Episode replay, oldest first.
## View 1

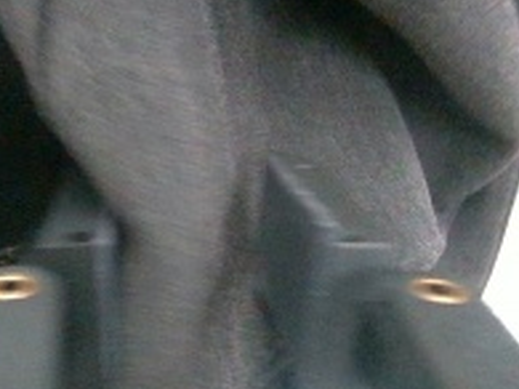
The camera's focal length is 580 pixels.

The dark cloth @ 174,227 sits 3.5 inches from the camera.
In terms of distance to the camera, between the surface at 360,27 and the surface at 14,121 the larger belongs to the surface at 360,27.
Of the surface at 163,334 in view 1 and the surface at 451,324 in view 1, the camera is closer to the surface at 451,324 in view 1.
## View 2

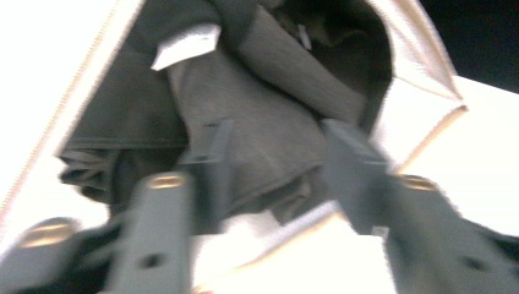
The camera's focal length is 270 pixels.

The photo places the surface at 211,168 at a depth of 3.1 inches.
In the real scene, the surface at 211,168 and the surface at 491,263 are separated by 2.6 inches, point to point.
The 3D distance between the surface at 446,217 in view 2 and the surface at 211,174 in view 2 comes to 2.4 inches.
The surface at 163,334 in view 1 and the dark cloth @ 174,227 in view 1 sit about 0.7 inches from each other.
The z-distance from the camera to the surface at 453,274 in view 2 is 1.9 inches.
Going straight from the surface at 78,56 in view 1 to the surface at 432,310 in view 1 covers 2.3 inches.
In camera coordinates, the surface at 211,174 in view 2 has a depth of 3.2 inches.
